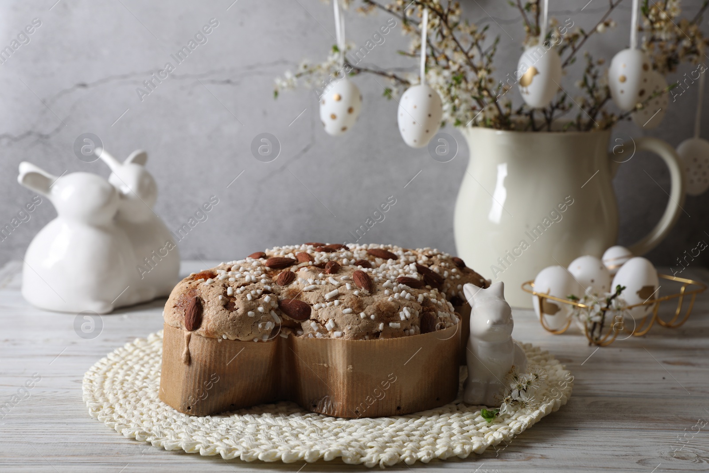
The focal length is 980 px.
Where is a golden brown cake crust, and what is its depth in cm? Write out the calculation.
Position in the image: (323, 294)
Endpoints: (167, 302), (488, 283)
Apparent span = √((488 − 167)² + (302 − 283)²) = 322 px
True span ≈ 24.7 cm
Distance from the camera = focal length × true span / apparent span = 980 × 24.7 / 322 = 75.2 cm
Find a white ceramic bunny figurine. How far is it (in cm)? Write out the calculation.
Position in the image: (77, 246)
Endpoints: (66, 175), (87, 310)
Apparent span = √((87 − 66)² + (310 − 175)²) = 137 px
True span ≈ 13.4 cm
Distance from the camera = focal length × true span / apparent span = 980 × 13.4 / 137 = 95.9 cm
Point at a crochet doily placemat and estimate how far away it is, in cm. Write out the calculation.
Position in the image: (299, 426)
Endpoints: (87, 405), (558, 408)
Apparent span = √((558 − 87)² + (408 − 405)²) = 471 px
True span ≈ 34.8 cm
Distance from the camera = focal length × true span / apparent span = 980 × 34.8 / 471 = 72.4 cm
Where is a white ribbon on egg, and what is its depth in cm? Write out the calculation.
Position in the image: (424, 44)
Endpoints: (422, 84), (425, 8)
Apparent span = √((425 − 422)² + (84 − 8)²) = 76 px
True span ≈ 7.0 cm
Distance from the camera = focal length × true span / apparent span = 980 × 7.0 / 76 = 90.3 cm
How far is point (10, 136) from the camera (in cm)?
113.7
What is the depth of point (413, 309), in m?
0.746
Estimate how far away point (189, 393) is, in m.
0.739
